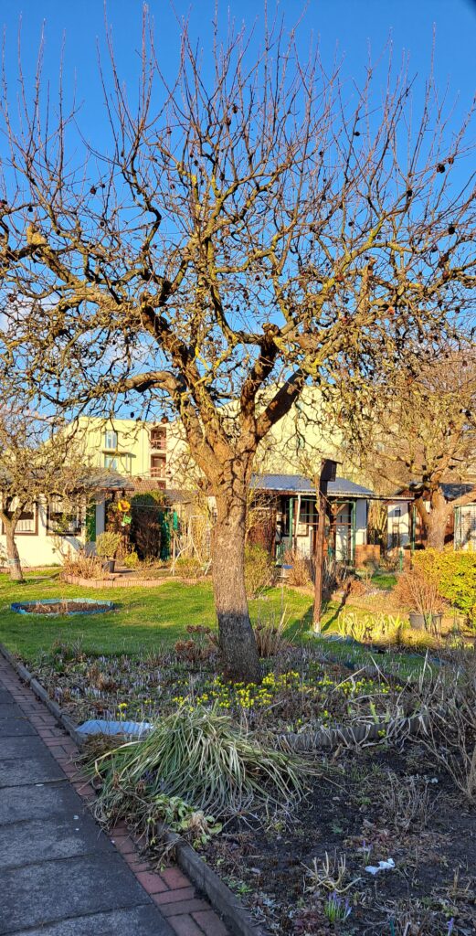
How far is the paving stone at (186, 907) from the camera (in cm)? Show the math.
Edges: (160, 910), (205, 903)
Real size: about 20.4 cm
Size in the image = sqrt((205 - 160)^2 + (910 - 903)^2) = 46 px
Focal length: about 700 px
Depth = focal length * real size / size in the image = 700 * 20.4 / 46 = 310.4 cm
